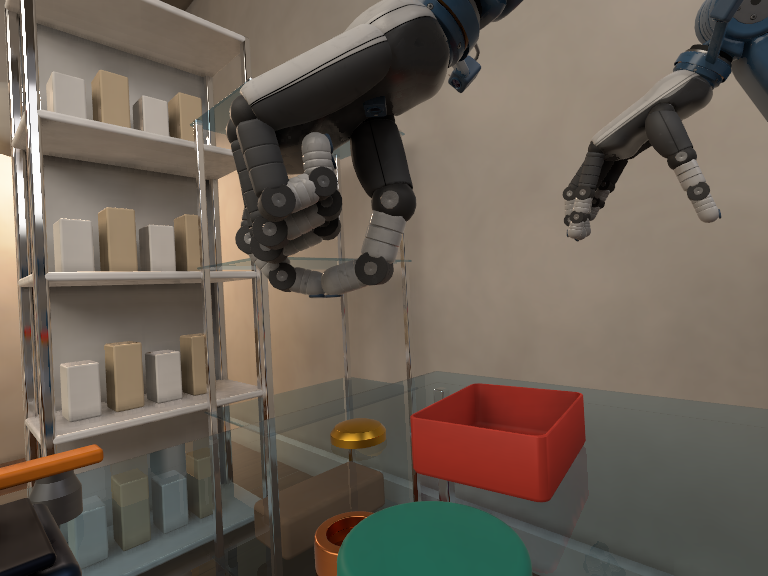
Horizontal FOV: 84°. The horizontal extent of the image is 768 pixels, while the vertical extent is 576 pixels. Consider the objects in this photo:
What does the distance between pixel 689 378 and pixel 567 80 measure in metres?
0.89

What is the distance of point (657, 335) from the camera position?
1112 mm

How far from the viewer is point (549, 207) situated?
51.06 inches

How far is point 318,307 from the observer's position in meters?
2.11

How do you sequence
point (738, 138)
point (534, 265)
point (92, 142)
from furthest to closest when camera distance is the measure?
point (92, 142) → point (534, 265) → point (738, 138)

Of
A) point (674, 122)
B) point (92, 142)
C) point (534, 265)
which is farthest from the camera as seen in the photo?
point (92, 142)

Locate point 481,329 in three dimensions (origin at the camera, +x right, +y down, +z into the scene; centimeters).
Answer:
(33.8, 14.4, 147.4)

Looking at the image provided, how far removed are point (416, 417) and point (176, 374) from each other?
4.694ft

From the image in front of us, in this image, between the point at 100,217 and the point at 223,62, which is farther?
the point at 223,62

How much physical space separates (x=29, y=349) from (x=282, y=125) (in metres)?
1.69

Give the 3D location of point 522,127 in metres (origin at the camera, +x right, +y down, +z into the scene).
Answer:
(0.439, -0.509, 1.348)

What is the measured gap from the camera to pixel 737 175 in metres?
0.99

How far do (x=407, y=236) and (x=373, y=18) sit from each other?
1456 millimetres

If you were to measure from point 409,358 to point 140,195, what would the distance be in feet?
4.19

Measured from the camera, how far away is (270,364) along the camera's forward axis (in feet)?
3.82

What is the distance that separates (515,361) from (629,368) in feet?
1.09

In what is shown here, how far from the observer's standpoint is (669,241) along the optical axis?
42.78 inches

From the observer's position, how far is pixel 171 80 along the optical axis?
6.073ft

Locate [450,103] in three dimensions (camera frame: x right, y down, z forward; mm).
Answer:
(240, -665, 1532)

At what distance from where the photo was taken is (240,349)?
2.68 m

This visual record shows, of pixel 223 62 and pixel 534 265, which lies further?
pixel 223 62

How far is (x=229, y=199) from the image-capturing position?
2.71 meters

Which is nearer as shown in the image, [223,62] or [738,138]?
[738,138]
